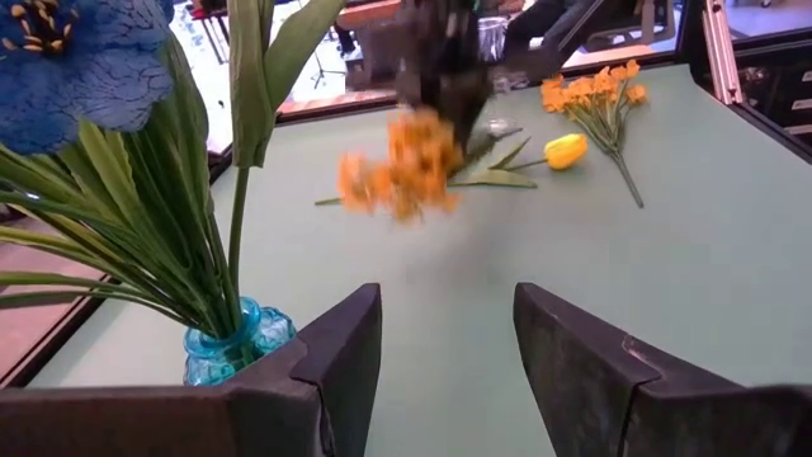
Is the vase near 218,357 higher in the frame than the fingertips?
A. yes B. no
B.
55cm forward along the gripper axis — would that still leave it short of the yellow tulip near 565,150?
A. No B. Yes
A.
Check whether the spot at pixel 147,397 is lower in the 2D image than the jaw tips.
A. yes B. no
A.
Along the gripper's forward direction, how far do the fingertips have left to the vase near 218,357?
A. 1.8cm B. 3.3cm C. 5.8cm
C.
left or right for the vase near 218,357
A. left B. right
A.
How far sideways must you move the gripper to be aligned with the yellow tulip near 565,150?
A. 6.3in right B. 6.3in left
A.
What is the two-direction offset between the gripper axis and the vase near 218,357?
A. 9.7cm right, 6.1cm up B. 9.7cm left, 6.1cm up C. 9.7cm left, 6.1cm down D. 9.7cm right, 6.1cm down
C.
